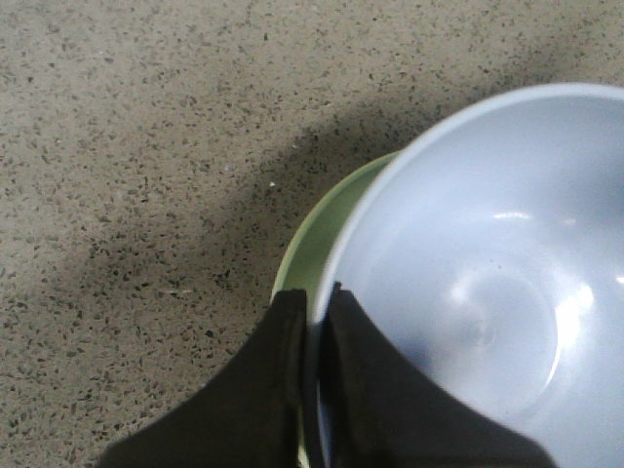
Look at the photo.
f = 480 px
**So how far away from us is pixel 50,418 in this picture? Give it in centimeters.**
18.5 centimeters

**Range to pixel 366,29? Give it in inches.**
9.2 inches

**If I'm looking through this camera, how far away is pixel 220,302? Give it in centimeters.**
20.3 centimeters

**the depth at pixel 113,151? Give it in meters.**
0.203 meters

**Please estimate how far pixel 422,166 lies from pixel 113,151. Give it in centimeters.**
13.4 centimeters

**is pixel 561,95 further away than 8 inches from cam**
no

